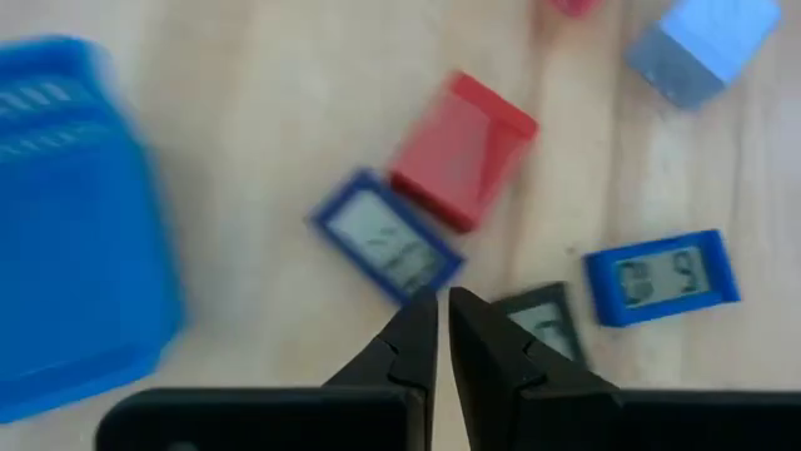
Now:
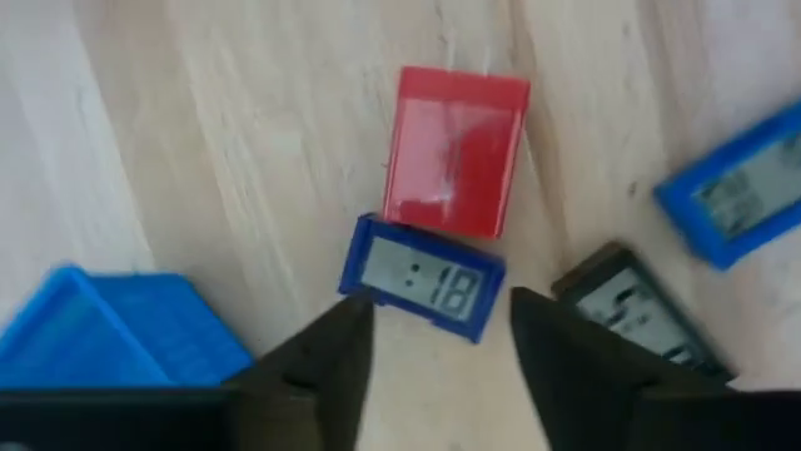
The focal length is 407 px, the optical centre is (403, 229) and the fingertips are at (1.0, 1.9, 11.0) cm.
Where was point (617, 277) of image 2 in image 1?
[543, 307]
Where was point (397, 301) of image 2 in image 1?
[353, 252]
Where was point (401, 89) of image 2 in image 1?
[447, 84]
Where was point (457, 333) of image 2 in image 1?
[397, 304]
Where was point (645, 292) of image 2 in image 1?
[560, 328]
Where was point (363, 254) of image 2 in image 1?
[344, 201]
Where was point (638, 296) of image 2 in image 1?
[555, 330]
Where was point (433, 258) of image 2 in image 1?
[407, 231]
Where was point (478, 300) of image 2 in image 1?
[432, 280]
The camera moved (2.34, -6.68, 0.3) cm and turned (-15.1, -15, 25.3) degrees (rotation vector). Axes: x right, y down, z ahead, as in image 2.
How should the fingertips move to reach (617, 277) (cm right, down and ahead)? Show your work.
Same point in image 1: (543, 307)
Lens distortion: small
With the camera's turn undone = (543, 307) rotated by (15.1, 15, -25.3) degrees = (675, 102)
Parallax in y = 102 − 277 = -175 px
Pixels from centre = 102 − 229 = -127 px
Depth = (focal length × move down − pixels from centre × move ahead) / parallax = (407 × (-6.68) − (-127) × 0.3) / (-175) = (-2718.76 − (-38.1)) / (-175) = -2680.66 / (-175) = 15.3 cm
Right of the camera = (x − centre x) × depth / focal length = (617 − 403) × 15.3 / 407 = 8.0 cm
Down from the camera = (y − centre y) × depth / focal length = (277 − 229) × 15.3 / 407 = 1.8 cm
Offset = (right, down, depth) − fingertips = (8.0, 1.8, 15.3) − (1.0, 1.9, 11.0) = (7.0, -0.1, 4.3) cm
Between the fingers? no
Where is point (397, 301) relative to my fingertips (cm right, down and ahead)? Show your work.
Same point in image 1: (353, 252)
Lens distortion: small
With the camera's turn undone = (353, 252) rotated by (15.1, 15, -25.3) degrees = (448, 142)
Parallax in y = 142 − 301 = -159 px
Pixels from centre = 142 − 229 = -87 px
Depth = (focal length × move down − pixels from centre × move ahead) / parallax = (407 × (-6.68) − (-87) × 0.3) / (-159) = (-2718.76 − (-26.1)) / (-159) = -2692.66 / (-159) = 16.9 cm
Right of the camera = (x − centre x) × depth / focal length = (397 − 403) × 16.9 / 407 = -0.2 cm
Down from the camera = (y − centre y) × depth / focal length = (301 − 229) × 16.9 / 407 = 3.0 cm
Offset = (right, down, depth) − fingertips = (-0.2, 3.0, 16.9) − (1.0, 1.9, 11.0) = (-1.2, 1.1, 5.9) cm
Between the fingers? no
